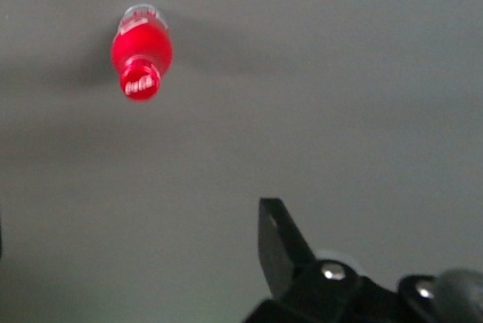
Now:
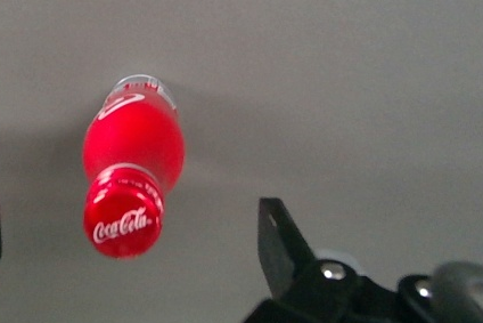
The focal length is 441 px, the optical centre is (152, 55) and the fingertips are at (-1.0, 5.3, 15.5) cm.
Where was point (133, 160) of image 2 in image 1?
[143, 55]
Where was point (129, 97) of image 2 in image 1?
[138, 20]
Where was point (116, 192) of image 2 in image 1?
[135, 69]
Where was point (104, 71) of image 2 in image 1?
[117, 3]
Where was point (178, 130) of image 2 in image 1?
[169, 41]
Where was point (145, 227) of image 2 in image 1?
[151, 86]
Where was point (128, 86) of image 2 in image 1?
[135, 12]
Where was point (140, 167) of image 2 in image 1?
[147, 57]
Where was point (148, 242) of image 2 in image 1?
[152, 92]
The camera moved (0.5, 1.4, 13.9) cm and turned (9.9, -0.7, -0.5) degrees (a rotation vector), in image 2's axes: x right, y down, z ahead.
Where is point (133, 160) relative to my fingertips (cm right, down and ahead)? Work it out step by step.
Match in image 1: (143, 55)
Lens distortion: small
Without the rotation = (143, 55) rotated by (-9.9, 0.7, 0.5) degrees = (148, 132)
Disparity in y = 132 - 160 = -28 px
Pixels from centre = 132 - 55 = 77 px
Depth = (focal length * move down - pixels from centre * move ahead) / disparity = (441 * 1.4 - 77 * 13.9) / (-28) = (617.4 - 1070.3) / (-28) = -452.9 / (-28) = 16.2 cm
Right of the camera = (x - centre x) * depth / focal length = (133 - 152) * 16.2 / 441 = -0.7 cm
Down from the camera = (y - centre y) * depth / focal length = (160 - 55) * 16.2 / 441 = 3.9 cm
From the fingertips = (right, down, depth) - fingertips = (-0.7, 3.9, 16.2) - (-1.0, 5.3, 15.5) = (0.3, -1.4, 0.7) cm
Between the fingers? maybe
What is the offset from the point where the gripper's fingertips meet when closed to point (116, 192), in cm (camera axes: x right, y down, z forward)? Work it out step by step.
Match in image 1: (135, 69)
Lens distortion: small
Without the rotation = (135, 69) rotated by (-9.9, 0.7, 0.5) degrees = (140, 146)
Disparity in y = 146 - 192 = -46 px
Pixels from centre = 146 - 55 = 91 px
Depth = (focal length * move down - pixels from centre * move ahead) / disparity = (441 * 1.4 - 91 * 13.9) / (-46) = (617.4 - 1264.9) / (-46) = -647.5 / (-46) = 14.1 cm
Right of the camera = (x - centre x) * depth / focal length = (116 - 152) * 14.1 / 441 = -1.2 cm
Down from the camera = (y - centre y) * depth / focal length = (192 - 55) * 14.1 / 441 = 4.4 cm
From the fingertips = (right, down, depth) - fingertips = (-1.2, 4.4, 14.1) - (-1.0, 5.3, 15.5) = (-0.2, -0.9, -1.4) cm
Between the fingers? maybe
